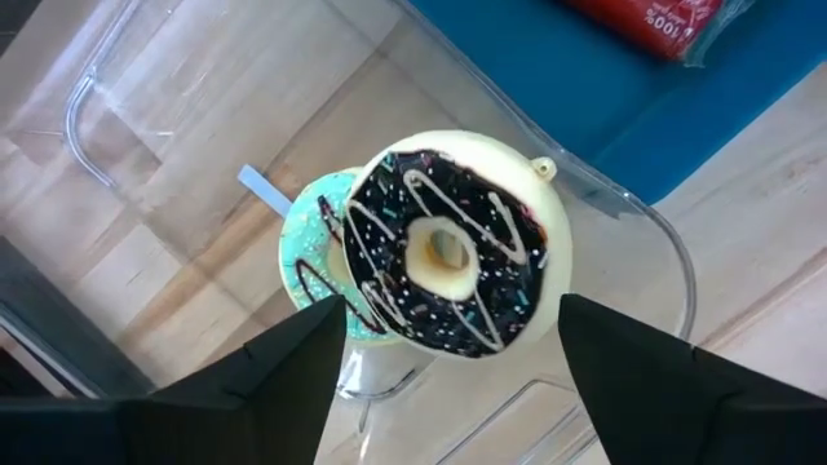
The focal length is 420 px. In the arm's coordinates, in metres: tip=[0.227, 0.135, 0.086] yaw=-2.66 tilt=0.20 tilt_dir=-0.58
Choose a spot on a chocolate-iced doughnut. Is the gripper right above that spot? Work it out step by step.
Chocolate-iced doughnut: at (450, 260)
Going straight down, the gripper lands at: (456, 277)
Gap right in the image: about -0.003 m
Gap up in the image: about 0.004 m
Image right, in the arm's axes = (cos(yaw), sin(yaw)) = (cos(-2.66), sin(-2.66)) = (-0.886, -0.463)
Image up, in the arm's axes = (-sin(yaw), cos(yaw)) = (0.463, -0.886)
Move = gap right * image right + gap up * image up = -0.003 * (-0.886, -0.463) + 0.004 * (0.463, -0.886) = (0.005, -0.002) m
Target = tip + move = (0.227, 0.135) + (0.005, -0.002) = (0.232, 0.133) m
Length of the move = sqrt(0.005^2 + (-0.002)^2) = 0.005 m
Lined up (within 0.02 m)? 0.005 < 0.02, so yes
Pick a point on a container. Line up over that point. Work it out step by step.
Container: at (129, 116)
Going straight down, the gripper lands at: (456, 277)
Gap right in the image: about -0.168 m
Gap up in the image: about 0.062 m
Image right, in the arm's axes = (cos(yaw), sin(yaw)) = (cos(-2.66), sin(-2.66)) = (-0.886, -0.463)
Image up, in the arm's axes = (-sin(yaw), cos(yaw)) = (0.463, -0.886)
Move = gap right * image right + gap up * image up = -0.168 * (-0.886, -0.463) + 0.062 * (0.463, -0.886) = (0.178, 0.023) m
Target = tip + move = (0.227, 0.135) + (0.178, 0.023) = (0.405, 0.158) m
Length of the move = sqrt(0.178^2 + 0.023^2) = 0.179 m
Lined up already (within 0.02 m)? 0.179 >= 0.02, so no
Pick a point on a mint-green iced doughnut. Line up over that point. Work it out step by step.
Mint-green iced doughnut: at (314, 253)
Going straight down, the gripper lands at: (456, 277)
Gap right in the image: about -0.062 m
Gap up in the image: about -0.002 m
Image right, in the arm's axes = (cos(yaw), sin(yaw)) = (cos(-2.66), sin(-2.66)) = (-0.886, -0.463)
Image up, in the arm's axes = (-sin(yaw), cos(yaw)) = (0.463, -0.886)
Move = gap right * image right + gap up * image up = -0.062 * (-0.886, -0.463) + (-0.002) * (0.463, -0.886) = (0.054, 0.030) m
Target = tip + move = (0.227, 0.135) + (0.054, 0.030) = (0.281, 0.165) m
Length of the move = sqrt(0.054^2 + 0.030^2) = 0.062 m
Lined up already (within 0.02 m)? 0.062 >= 0.02, so no
